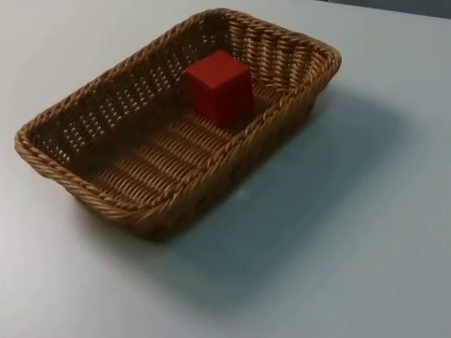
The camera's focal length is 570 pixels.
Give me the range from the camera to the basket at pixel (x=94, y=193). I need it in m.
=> 0.487 m.
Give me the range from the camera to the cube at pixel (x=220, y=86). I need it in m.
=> 0.586 m.
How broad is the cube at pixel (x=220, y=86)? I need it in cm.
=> 7.3 cm.
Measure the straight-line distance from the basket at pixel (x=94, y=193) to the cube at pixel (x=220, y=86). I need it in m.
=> 0.185 m.
